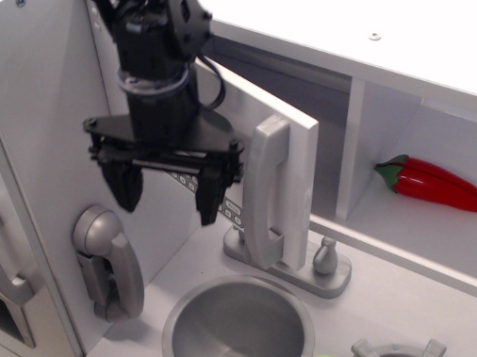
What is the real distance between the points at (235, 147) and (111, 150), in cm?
8.2
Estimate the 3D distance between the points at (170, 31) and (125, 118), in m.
0.094
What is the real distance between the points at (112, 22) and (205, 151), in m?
0.091
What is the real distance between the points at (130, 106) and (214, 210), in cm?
8.9
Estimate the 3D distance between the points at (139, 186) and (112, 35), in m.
0.128
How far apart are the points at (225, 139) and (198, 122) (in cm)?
2.4
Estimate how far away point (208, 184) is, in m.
0.360
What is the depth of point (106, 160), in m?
0.366
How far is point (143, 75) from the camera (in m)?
0.313
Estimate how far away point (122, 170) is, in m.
0.376
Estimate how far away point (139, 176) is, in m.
0.410
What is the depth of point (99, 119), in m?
0.368
